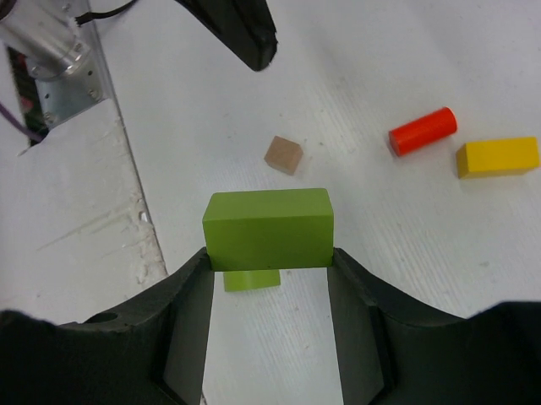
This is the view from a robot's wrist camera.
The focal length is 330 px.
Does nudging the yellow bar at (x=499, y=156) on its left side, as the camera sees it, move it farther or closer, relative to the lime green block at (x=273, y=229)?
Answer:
farther
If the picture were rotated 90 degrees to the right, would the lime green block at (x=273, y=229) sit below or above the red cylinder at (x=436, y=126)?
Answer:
above
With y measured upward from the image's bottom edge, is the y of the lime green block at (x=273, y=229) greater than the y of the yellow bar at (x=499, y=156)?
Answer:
no
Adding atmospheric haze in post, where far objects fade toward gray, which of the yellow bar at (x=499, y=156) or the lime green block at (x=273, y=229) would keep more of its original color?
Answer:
the lime green block
